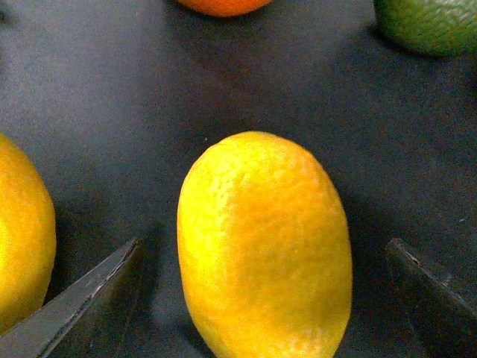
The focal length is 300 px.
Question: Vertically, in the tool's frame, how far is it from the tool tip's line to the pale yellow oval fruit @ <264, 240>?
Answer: Looks like 1.8 cm up.

